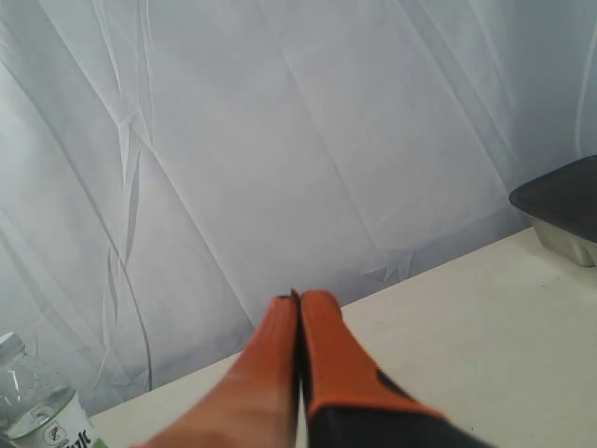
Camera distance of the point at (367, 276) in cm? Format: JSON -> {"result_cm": 75.6}
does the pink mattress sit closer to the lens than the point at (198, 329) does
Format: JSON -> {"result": null}
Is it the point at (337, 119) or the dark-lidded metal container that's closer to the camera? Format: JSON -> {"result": "dark-lidded metal container"}
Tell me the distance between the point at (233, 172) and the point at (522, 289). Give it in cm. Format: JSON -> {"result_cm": 42.7}
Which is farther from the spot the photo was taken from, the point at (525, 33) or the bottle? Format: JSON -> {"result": "point at (525, 33)"}
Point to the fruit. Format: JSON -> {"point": null}
